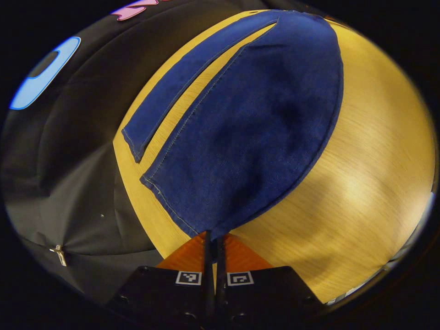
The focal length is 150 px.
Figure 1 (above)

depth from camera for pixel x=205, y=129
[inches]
6.7 inches
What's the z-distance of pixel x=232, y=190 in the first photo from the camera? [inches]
5.2 inches
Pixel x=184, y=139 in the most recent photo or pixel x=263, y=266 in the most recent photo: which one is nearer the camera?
pixel x=263, y=266 in the most recent photo
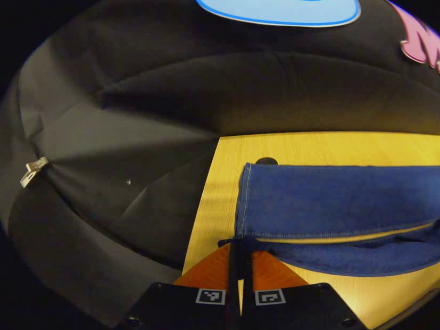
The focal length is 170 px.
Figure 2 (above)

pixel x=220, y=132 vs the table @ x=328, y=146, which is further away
pixel x=220, y=132
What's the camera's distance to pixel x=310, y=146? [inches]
15.1 inches
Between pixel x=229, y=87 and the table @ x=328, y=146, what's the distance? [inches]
11.4 inches
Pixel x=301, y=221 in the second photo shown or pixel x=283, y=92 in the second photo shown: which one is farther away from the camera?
pixel x=283, y=92 in the second photo shown
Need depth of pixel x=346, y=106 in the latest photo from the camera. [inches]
11.6 inches
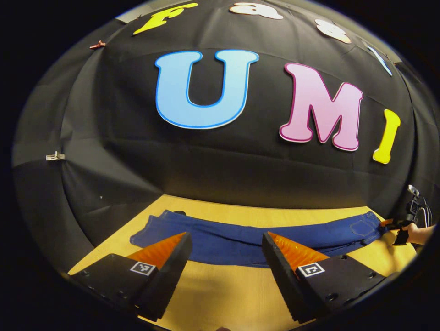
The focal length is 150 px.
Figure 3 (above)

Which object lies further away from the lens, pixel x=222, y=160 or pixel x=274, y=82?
pixel x=222, y=160
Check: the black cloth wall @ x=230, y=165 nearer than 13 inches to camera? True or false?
false
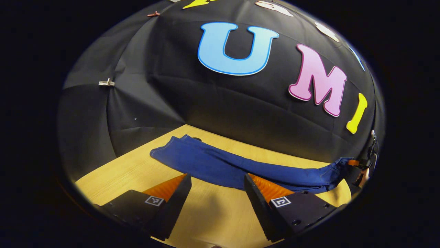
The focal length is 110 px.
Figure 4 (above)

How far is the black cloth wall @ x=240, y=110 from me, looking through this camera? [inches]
17.7 inches
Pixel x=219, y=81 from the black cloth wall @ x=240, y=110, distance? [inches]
6.3 inches
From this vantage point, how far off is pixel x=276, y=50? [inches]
10.6 inches
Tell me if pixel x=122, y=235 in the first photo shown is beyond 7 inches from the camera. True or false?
true
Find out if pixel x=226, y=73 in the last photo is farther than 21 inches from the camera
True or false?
false
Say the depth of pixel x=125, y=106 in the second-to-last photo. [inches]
16.2 inches
